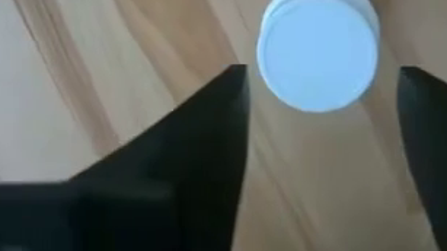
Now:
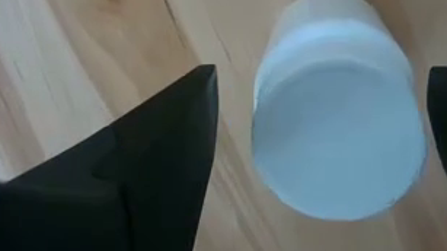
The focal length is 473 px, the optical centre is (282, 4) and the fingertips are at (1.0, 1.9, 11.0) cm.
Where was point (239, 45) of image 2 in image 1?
[251, 11]
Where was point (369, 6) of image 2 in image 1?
out of view
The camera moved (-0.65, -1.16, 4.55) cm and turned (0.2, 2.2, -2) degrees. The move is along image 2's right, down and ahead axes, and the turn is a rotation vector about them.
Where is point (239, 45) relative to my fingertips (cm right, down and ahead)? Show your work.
In image 1: (251, 11)
Lens distortion: small
Without the rotation = (251, 11) rotated by (-0.2, -2.2, 2) degrees = (232, 11)
Shift in y = 11 - 45 = -34 px
Pixels from centre = 11 - 4 = 7 px
Depth = (focal length * move down - pixels from centre * move ahead) / shift = (473 * (-1.16) - 7 * 4.55) / (-34) = (-548.68 - 31.85) / (-34) = -580.53 / (-34) = 17.1 cm
Right of the camera = (x - centre x) * depth / focal length = (239 - 282) * 17.1 / 473 = -1.6 cm
Down from the camera = (y - centre y) * depth / focal length = (45 - 4) * 17.1 / 473 = 1.5 cm
From the fingertips = (right, down, depth) - fingertips = (-1.6, 1.5, 17.1) - (1.0, 1.9, 11.0) = (-2.6, -0.4, 6.1) cm
Between the fingers? no
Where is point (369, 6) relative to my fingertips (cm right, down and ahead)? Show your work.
In image 1: out of view, so can't triangulate
Depth: about 15.8 cm
Right of the camera = (x - centre x) * depth / focal length = (369 - 282) * 15.8 / 473 = 2.9 cm
Down from the camera = (y - centre y) * depth / focal length = (6 - 4) * 15.8 / 473 = 0.1 cm
From the fingertips = (right, down, depth) - fingertips = (2.9, 0.1, 15.8) - (1.0, 1.9, 11.0) = (1.9, -1.8, 4.8) cm
Between the fingers? no
